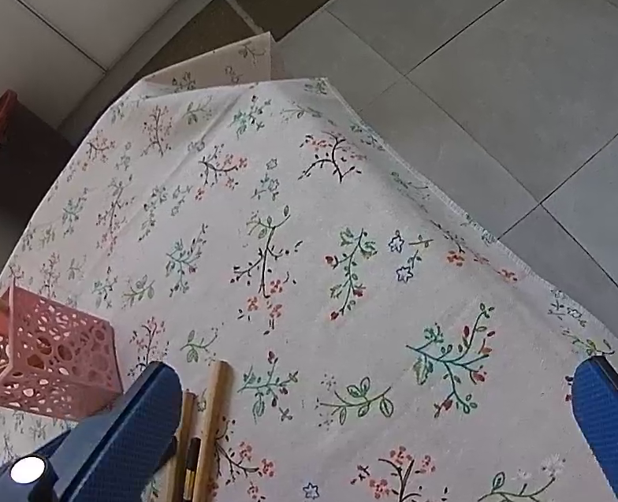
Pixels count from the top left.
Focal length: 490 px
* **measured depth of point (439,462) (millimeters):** 207
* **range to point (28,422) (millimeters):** 428
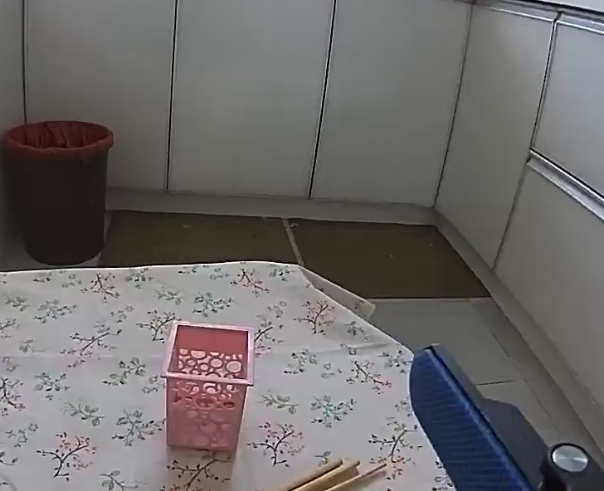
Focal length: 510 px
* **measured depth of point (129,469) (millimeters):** 462
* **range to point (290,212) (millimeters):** 1523
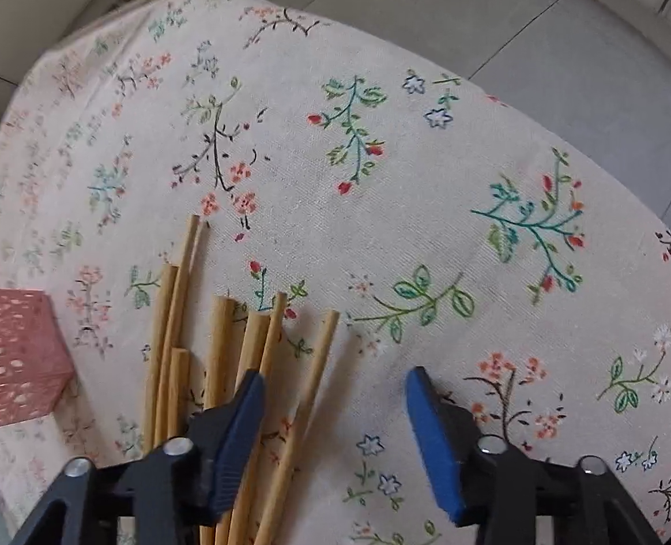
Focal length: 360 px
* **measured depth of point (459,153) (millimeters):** 122
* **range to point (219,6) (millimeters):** 168
